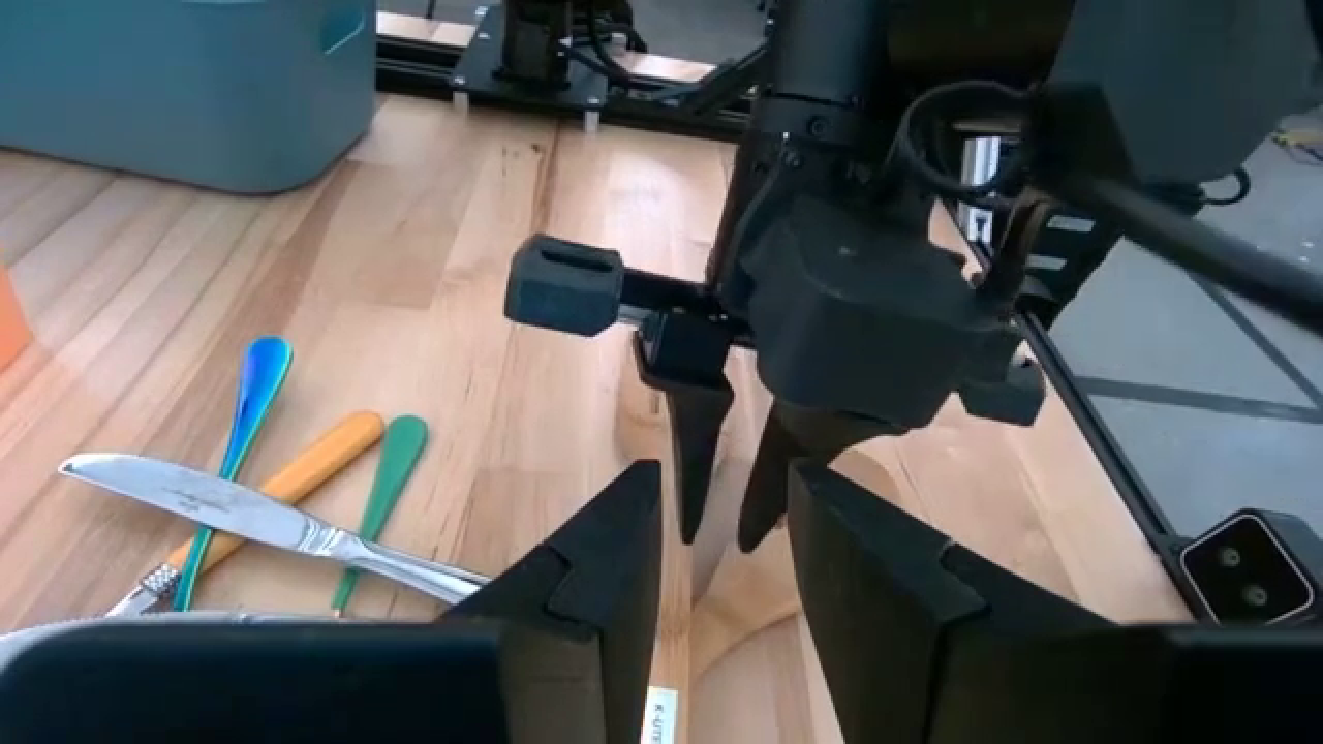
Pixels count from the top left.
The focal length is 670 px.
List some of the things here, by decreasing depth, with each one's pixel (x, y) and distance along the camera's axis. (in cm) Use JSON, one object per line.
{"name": "blue plastic bin", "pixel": [230, 96], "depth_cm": 36.3}
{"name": "green handled utensil", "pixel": [404, 441], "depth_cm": 30.1}
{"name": "orange object", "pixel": [15, 333], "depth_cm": 30.0}
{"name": "blue green spoon", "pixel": [267, 360], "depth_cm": 29.8}
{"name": "orange handled utensil", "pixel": [358, 432], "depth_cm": 29.6}
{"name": "silver butter knife", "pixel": [209, 501], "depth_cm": 25.1}

